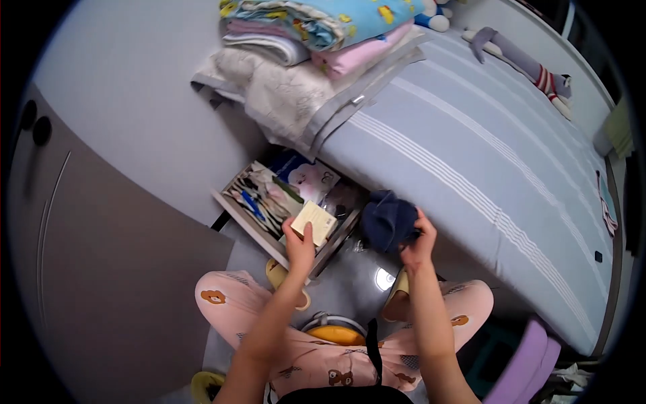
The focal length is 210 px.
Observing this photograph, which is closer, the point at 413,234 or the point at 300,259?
the point at 413,234

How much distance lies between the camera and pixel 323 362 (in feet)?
1.262

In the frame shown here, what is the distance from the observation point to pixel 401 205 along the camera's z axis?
0.344 m

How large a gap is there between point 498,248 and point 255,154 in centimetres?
86.4

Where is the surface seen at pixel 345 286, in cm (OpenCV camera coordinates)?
(9.6, 35.6, 83.6)

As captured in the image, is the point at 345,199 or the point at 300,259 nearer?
the point at 300,259

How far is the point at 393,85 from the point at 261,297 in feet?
2.369

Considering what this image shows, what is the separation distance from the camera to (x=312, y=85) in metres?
0.382

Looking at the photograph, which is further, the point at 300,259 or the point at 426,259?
the point at 300,259

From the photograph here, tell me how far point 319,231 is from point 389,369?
388 millimetres

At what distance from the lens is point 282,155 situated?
791 millimetres

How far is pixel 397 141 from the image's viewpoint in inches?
18.45

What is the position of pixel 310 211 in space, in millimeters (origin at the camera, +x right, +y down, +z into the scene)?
(-29, 19, 495)

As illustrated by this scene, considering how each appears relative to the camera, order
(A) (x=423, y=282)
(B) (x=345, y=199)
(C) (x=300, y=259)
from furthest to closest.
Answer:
1. (B) (x=345, y=199)
2. (C) (x=300, y=259)
3. (A) (x=423, y=282)

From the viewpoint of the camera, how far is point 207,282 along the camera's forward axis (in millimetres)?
397

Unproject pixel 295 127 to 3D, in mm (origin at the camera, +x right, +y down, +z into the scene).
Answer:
(-62, -173, 449)

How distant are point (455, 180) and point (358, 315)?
2.050 ft

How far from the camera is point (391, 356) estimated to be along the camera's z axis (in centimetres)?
37.4

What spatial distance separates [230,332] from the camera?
0.366 meters

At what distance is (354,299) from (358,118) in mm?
682

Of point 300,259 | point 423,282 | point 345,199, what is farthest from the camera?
point 345,199

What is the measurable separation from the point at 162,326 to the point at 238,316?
1.898 ft

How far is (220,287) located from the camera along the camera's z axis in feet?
1.319
